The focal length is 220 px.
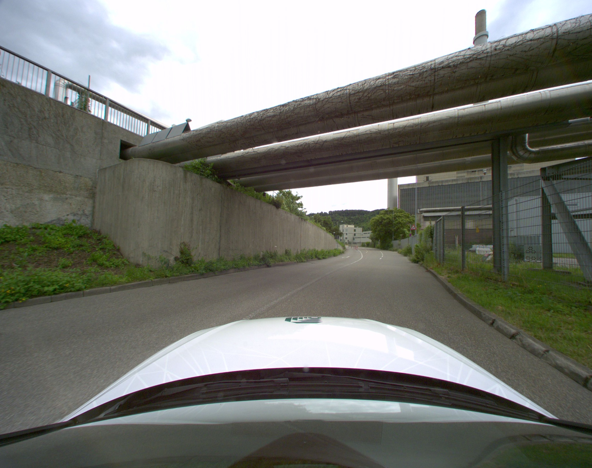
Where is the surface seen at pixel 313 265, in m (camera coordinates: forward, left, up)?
(13.51, -0.84, -1.96)

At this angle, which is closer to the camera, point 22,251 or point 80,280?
point 80,280

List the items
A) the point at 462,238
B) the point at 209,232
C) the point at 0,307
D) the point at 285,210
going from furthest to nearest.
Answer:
the point at 285,210
the point at 209,232
the point at 462,238
the point at 0,307

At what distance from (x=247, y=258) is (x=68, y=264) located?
6.67m

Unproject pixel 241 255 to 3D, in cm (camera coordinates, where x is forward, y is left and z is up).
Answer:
(1211, 322, -124)

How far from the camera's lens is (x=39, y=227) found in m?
7.87

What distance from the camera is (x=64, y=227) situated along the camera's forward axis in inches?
323

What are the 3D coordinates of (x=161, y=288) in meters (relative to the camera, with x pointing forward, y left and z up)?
(6.37, 4.00, -1.59)

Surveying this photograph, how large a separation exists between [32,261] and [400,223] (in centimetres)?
6935

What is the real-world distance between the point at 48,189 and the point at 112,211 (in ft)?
7.34

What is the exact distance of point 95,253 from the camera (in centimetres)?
720

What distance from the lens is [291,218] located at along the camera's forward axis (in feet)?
60.2

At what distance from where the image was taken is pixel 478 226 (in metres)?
7.39

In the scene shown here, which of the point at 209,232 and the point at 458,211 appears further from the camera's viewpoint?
the point at 209,232

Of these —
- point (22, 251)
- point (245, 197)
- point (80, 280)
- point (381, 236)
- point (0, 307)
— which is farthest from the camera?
point (381, 236)

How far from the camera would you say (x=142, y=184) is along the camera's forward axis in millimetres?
8255

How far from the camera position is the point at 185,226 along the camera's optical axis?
9.33 metres

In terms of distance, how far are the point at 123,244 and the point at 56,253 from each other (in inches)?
67.4

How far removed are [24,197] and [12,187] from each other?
41 cm

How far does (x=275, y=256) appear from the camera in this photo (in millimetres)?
14722

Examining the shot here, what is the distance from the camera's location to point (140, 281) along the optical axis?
21.6 feet

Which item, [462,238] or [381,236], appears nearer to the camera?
[462,238]

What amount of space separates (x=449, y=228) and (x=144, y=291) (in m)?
11.8
